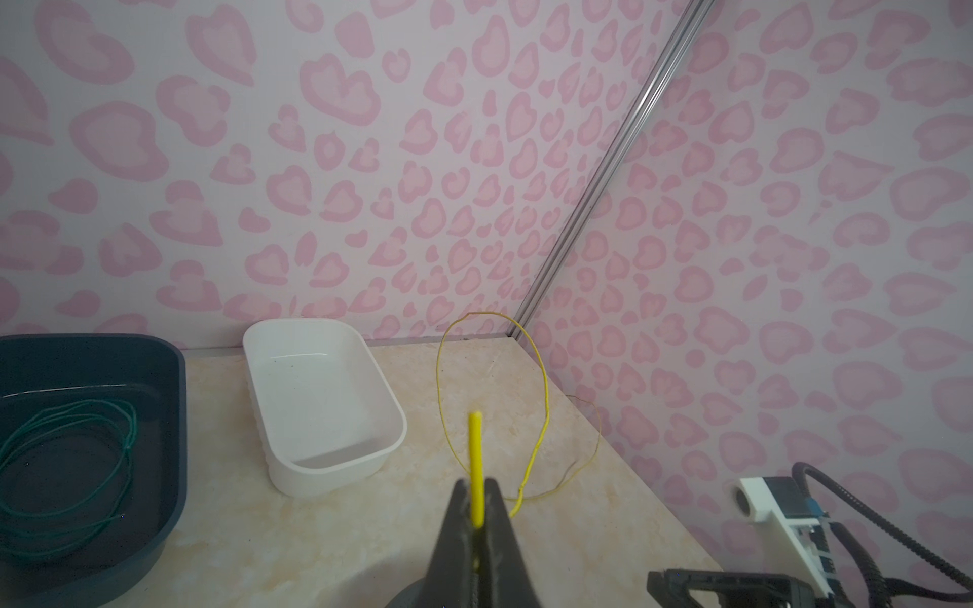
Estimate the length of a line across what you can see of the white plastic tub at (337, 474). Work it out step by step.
Physical size ≈ 17.0 cm
Edge pixels: (255, 417), (389, 384)
Size in the image = √((389 − 255)² + (417 − 384)²) = 138 px
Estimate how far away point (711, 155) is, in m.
0.683
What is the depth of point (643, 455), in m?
0.762
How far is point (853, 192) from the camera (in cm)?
55.0
